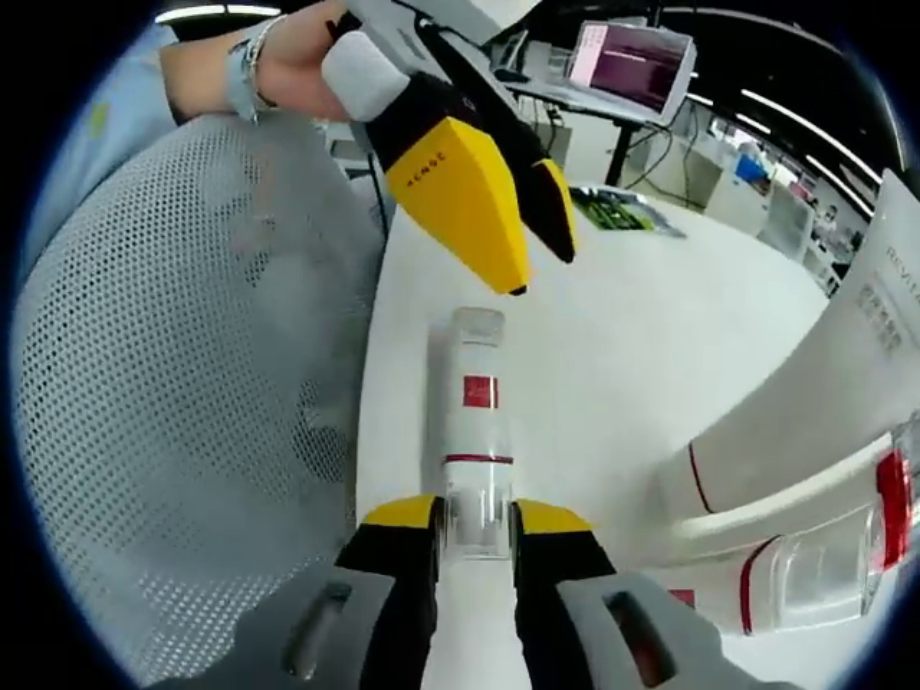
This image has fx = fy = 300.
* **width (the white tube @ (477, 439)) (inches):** 1.0
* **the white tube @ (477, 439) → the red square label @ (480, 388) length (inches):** 0.9
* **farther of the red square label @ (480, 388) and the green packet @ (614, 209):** green packet
